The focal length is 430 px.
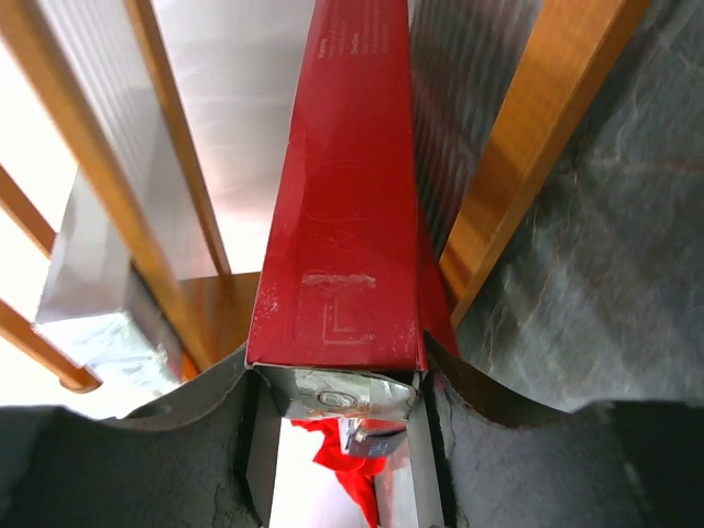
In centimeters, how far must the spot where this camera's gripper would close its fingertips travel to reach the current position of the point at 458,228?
5.8

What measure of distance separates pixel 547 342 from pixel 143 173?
0.20m

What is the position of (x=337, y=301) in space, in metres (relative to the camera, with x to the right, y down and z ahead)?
(-0.003, 0.009, 0.102)

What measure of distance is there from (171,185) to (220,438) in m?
0.24

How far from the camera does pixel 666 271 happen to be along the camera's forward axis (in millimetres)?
104

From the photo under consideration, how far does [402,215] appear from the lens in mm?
113

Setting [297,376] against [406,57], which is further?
[406,57]

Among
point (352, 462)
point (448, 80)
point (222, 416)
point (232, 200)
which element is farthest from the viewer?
point (352, 462)

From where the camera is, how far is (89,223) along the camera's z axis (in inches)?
8.05

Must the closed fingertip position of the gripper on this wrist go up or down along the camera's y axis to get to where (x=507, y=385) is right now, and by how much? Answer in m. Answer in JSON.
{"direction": "down", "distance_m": 0.033}

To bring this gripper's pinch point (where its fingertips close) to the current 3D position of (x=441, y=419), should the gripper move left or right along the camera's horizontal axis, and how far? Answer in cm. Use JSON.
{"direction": "right", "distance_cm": 1.9}

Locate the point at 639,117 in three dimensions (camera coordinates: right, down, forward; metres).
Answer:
(0.073, -0.037, 0.107)

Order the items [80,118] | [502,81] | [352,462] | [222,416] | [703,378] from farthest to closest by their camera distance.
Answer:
[352,462] → [502,81] → [80,118] → [703,378] → [222,416]

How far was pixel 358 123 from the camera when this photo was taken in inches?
5.21

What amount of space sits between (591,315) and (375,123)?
0.292 ft

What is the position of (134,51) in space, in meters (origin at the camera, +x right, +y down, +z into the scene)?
(-0.112, -0.111, 0.221)

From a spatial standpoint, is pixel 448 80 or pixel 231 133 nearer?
pixel 448 80

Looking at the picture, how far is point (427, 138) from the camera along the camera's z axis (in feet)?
0.81

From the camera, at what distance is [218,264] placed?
1.352 ft

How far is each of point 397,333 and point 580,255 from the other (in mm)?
75

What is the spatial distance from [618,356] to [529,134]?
6.9cm

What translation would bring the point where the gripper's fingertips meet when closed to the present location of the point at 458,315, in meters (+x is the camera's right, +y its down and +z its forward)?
(0.050, 0.002, 0.043)

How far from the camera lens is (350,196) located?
118 mm

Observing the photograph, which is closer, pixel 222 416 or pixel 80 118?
pixel 222 416

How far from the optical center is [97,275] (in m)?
0.19

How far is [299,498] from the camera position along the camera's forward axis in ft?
3.16

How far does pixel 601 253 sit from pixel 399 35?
101 mm
